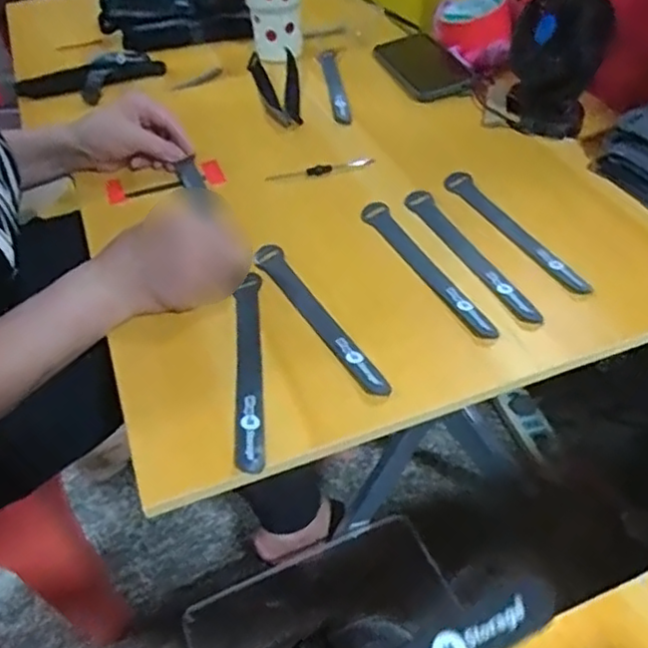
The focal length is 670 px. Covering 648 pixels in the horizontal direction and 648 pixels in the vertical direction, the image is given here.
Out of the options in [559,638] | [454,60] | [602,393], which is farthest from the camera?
[602,393]

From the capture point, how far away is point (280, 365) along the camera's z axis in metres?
0.523

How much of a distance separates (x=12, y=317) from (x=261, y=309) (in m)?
0.203

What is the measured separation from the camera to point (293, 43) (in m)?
1.209

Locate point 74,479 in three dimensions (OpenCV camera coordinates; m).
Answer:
(-0.415, 0.258, 1.120)

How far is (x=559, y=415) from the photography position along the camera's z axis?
1.147m

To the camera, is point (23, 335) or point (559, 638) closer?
point (559, 638)

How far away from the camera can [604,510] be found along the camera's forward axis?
3.431ft

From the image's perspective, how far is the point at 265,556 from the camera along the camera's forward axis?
35.71 inches

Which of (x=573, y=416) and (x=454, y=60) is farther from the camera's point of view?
(x=573, y=416)

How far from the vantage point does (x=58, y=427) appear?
674 mm

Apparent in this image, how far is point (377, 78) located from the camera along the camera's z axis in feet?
3.132

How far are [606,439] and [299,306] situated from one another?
2.438 feet

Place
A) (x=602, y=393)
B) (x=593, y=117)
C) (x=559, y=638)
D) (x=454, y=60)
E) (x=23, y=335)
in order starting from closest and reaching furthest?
1. (x=559, y=638)
2. (x=23, y=335)
3. (x=593, y=117)
4. (x=454, y=60)
5. (x=602, y=393)

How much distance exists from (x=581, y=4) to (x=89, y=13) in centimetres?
128.3

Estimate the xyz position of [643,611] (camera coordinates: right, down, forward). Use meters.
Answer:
(0.192, 0.173, 0.406)

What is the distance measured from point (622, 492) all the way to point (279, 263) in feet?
2.418

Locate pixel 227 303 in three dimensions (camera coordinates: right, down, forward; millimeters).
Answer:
(-83, -18, 582)

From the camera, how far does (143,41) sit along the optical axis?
1.270 meters

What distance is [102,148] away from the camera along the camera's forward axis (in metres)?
0.783

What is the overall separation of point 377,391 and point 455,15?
0.731m

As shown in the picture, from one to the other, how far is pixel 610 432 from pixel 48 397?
86.9cm

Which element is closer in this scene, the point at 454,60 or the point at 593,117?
the point at 593,117
